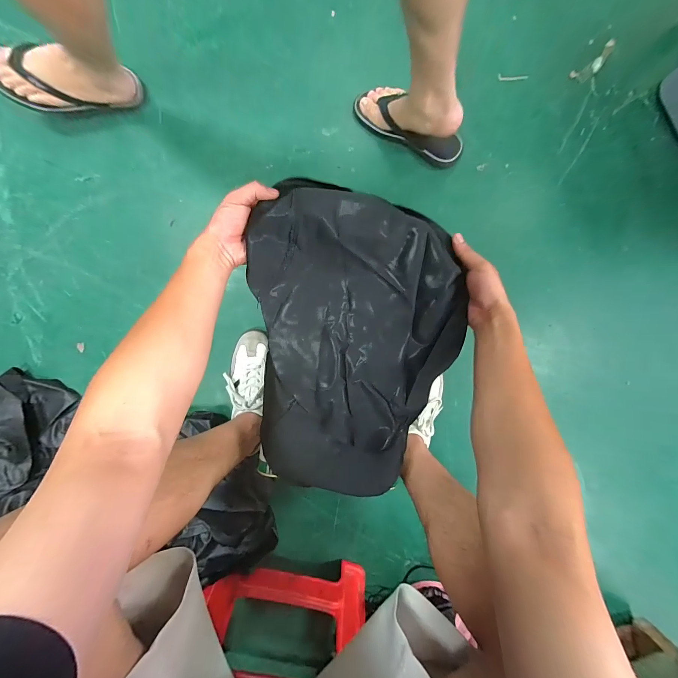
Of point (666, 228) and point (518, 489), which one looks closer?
point (518, 489)

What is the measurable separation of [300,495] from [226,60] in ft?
3.306

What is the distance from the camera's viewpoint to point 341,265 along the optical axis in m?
0.447

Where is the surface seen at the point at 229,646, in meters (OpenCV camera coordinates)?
(-0.249, 0.701, 0.683)

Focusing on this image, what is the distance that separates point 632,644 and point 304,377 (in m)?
1.008

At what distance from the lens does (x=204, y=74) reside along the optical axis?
67.5 cm

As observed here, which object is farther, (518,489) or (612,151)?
(612,151)

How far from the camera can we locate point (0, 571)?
0.176 m

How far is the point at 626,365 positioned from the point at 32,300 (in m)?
1.447

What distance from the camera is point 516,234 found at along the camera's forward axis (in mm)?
743

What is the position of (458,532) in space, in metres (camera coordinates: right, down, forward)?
(0.167, 0.270, 0.417)

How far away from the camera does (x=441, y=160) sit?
26.99 inches

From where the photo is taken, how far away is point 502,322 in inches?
15.85

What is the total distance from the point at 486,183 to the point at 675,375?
693 millimetres

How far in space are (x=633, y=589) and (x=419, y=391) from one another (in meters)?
0.945

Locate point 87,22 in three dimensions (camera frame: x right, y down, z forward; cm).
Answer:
(-33.8, -42.5, 40.2)

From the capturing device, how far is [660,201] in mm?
724

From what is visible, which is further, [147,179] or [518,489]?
[147,179]

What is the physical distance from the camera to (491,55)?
2.319 ft

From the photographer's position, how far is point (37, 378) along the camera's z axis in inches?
26.74

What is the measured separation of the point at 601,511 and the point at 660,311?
0.565m
